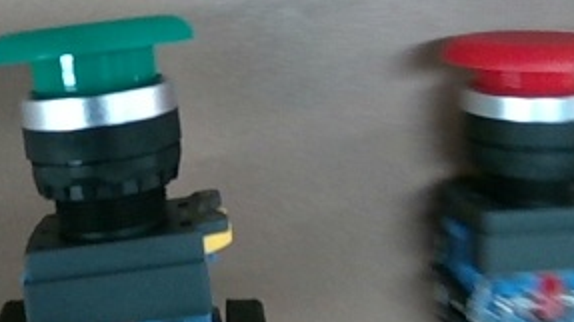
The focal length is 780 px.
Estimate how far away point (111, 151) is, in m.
0.132
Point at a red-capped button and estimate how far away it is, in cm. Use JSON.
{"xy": [513, 61], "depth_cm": 16.9}
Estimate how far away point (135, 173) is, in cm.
13.4
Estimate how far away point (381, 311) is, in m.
0.200
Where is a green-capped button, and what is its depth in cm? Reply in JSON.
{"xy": [91, 57], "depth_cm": 13.3}
